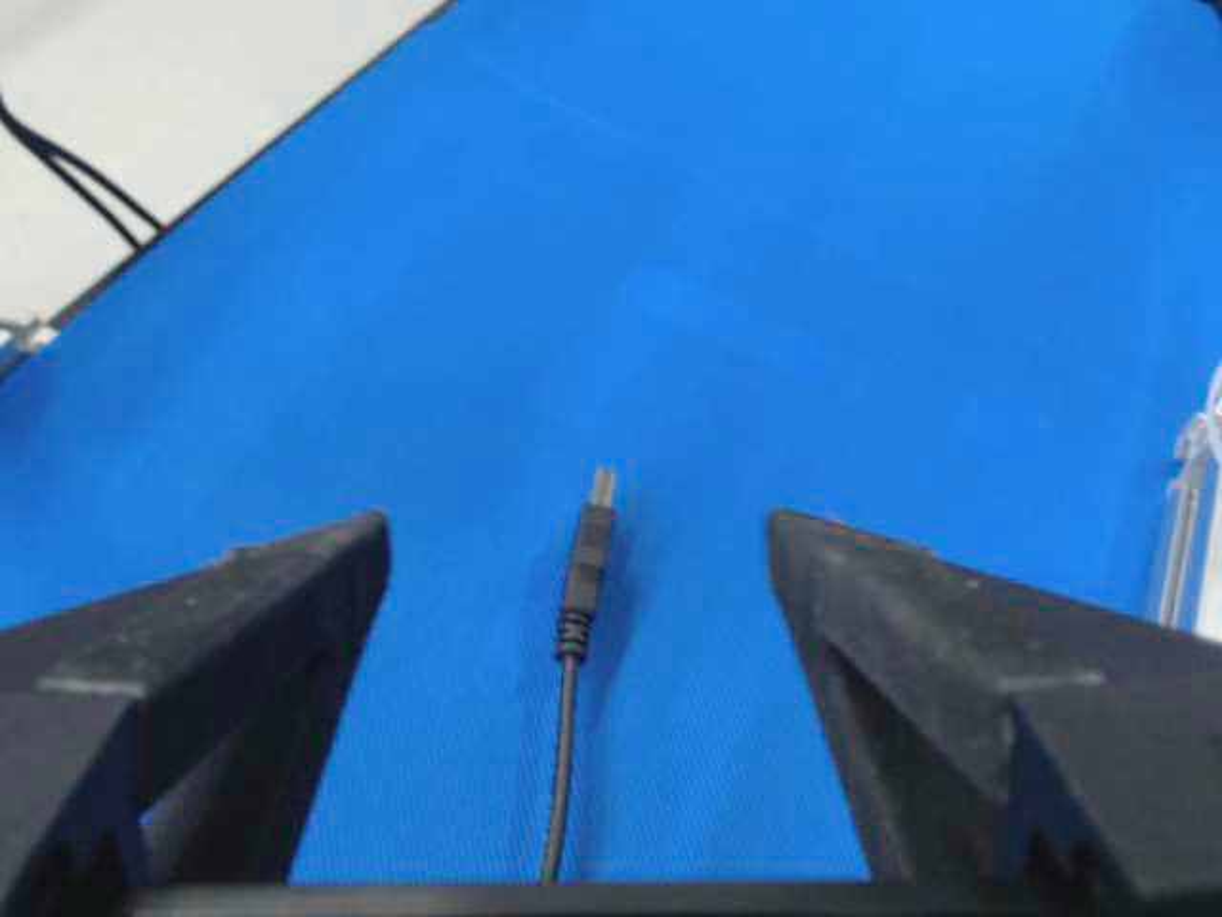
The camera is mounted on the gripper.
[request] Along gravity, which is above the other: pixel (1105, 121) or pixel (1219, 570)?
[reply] pixel (1219, 570)
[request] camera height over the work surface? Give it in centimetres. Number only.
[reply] 22.9
